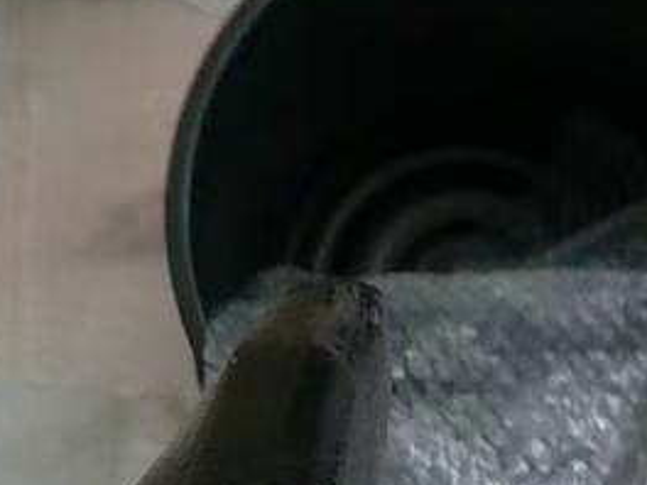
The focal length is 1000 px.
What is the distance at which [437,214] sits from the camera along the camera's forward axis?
0.71 metres

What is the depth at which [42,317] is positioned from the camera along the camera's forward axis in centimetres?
70.0

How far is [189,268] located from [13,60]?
0.39m

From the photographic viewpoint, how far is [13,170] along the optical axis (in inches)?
28.37

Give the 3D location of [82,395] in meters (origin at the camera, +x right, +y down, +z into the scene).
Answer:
(-0.157, 0.102, 0.689)

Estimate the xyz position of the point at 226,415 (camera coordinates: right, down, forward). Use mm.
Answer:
(-7, 12, 71)

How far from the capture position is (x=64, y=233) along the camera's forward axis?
711mm

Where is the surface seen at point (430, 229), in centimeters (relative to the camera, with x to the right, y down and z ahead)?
(7.6, -0.9, 70.6)

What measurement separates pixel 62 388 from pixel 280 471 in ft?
2.14

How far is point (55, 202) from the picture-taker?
71.5 centimetres

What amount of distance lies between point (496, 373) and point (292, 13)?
0.592ft

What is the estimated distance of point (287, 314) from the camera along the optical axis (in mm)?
84

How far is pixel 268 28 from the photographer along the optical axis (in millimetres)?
439

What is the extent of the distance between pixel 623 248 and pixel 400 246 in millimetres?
184

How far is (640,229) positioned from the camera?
0.55 metres

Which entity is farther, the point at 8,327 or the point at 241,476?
the point at 8,327

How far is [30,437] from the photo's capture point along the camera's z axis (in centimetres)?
68.6

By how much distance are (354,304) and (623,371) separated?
13.79 inches

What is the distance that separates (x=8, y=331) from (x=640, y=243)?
0.42 meters
